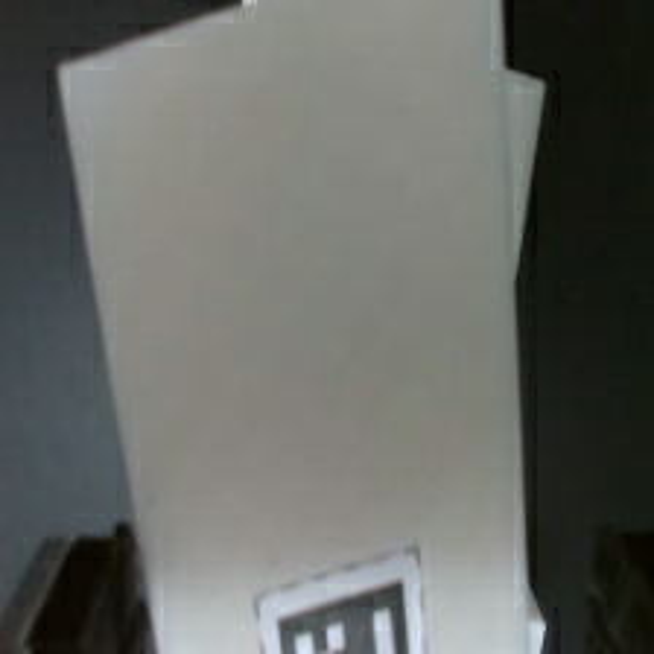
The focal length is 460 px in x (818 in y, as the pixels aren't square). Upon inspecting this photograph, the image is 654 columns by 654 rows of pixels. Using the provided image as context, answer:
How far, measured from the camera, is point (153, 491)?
0.225 feet

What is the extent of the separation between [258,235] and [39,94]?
20.9cm

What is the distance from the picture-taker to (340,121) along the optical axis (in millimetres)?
62

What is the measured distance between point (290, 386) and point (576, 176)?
207 millimetres

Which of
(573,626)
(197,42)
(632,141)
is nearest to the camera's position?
(197,42)

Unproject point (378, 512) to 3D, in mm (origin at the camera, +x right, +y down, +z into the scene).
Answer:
(7, 16, 70)

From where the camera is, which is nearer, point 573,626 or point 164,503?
point 164,503

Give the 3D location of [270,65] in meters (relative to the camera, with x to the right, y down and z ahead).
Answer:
(-0.008, -0.019, 0.061)

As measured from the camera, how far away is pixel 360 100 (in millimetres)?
62

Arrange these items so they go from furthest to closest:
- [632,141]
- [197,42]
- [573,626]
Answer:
[573,626] → [632,141] → [197,42]

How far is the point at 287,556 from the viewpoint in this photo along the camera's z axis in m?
0.071

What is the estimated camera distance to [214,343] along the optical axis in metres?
0.066

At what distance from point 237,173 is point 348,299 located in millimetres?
18

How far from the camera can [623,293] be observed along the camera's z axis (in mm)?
234

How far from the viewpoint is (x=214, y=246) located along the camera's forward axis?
6.4cm

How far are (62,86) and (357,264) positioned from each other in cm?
4.1

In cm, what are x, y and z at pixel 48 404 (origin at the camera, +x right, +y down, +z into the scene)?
(-14.8, 2.4, 24.2)

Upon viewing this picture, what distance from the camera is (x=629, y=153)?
0.736 feet

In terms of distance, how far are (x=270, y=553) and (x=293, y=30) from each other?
1.68 inches

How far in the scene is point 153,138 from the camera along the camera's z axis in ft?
0.202

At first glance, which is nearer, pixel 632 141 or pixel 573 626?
pixel 632 141

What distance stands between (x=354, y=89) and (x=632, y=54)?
8.51 inches

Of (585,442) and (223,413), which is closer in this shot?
(223,413)
